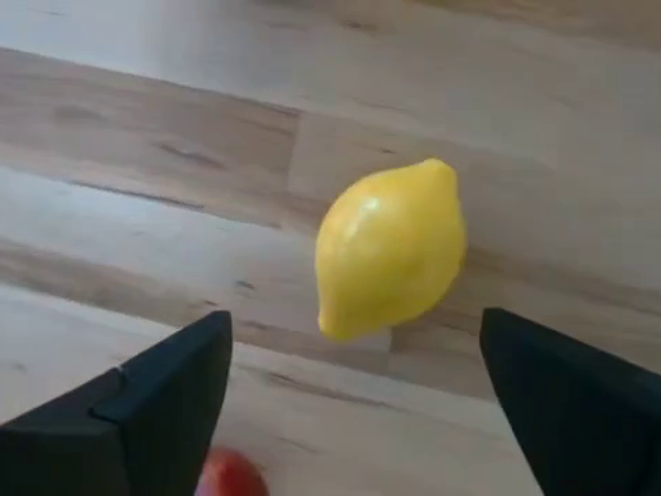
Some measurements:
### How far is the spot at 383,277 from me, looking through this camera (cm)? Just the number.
13.3

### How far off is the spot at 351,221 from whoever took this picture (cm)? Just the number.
13.2

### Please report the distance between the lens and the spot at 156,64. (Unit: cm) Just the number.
16.2

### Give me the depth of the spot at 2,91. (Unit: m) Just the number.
0.164

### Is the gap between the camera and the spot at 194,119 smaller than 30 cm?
yes

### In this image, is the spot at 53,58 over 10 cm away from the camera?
yes

